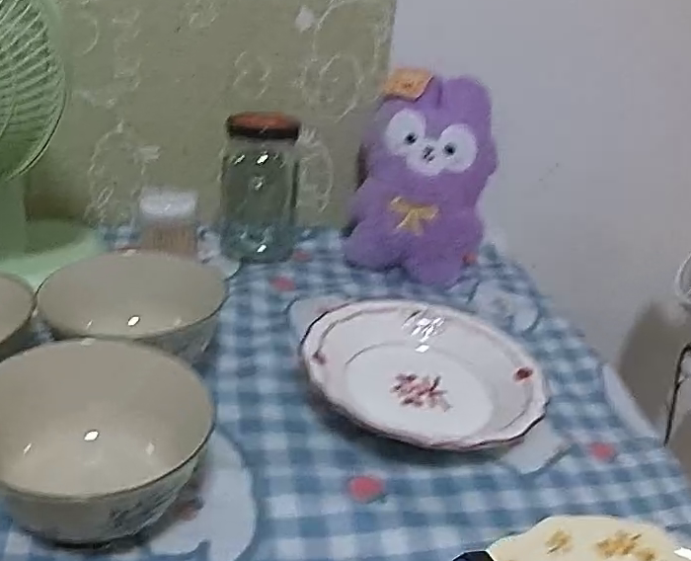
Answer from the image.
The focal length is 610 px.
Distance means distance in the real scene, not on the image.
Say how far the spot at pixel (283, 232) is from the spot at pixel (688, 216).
23.9 inches
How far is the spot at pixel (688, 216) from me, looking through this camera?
31.4 inches
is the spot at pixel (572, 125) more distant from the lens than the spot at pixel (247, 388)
yes
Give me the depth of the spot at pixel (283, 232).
23.8 inches
